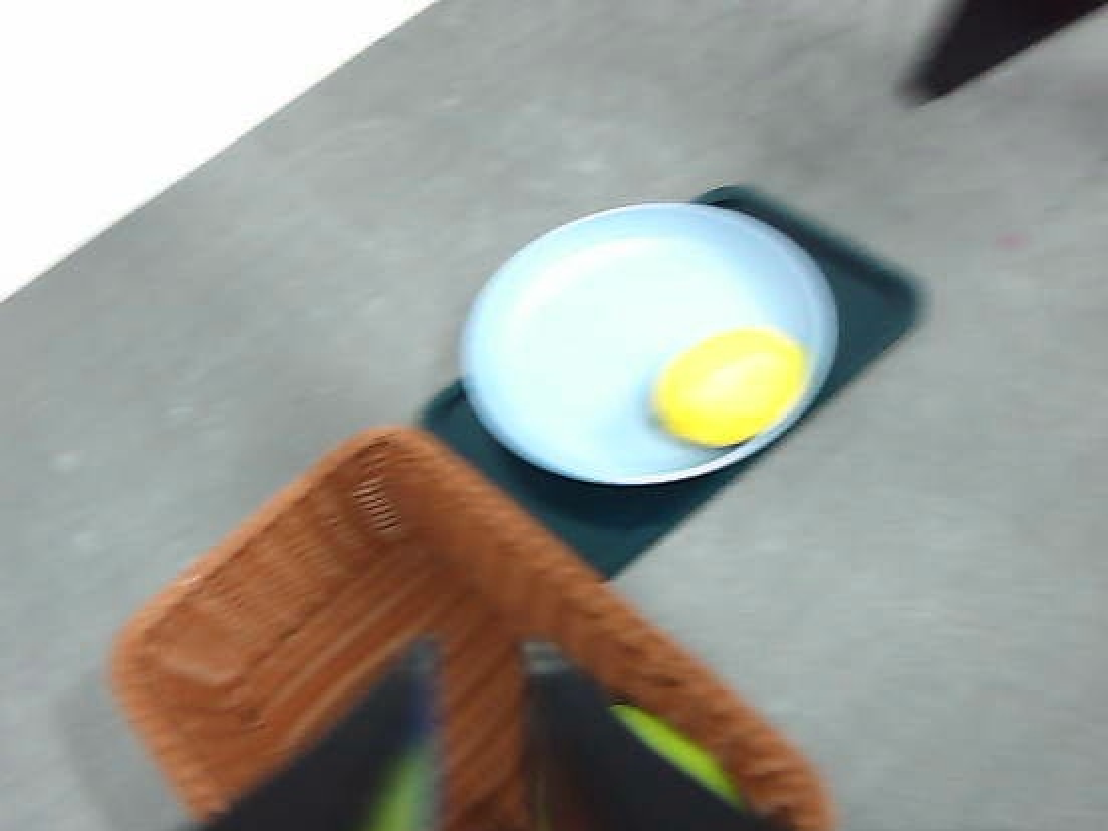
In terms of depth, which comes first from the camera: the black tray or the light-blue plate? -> The black tray
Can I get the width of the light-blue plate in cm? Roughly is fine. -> About 21 cm
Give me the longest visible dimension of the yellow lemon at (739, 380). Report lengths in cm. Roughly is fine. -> About 8 cm
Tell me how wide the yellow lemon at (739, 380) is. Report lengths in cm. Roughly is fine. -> About 6 cm
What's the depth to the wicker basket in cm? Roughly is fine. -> About 51 cm
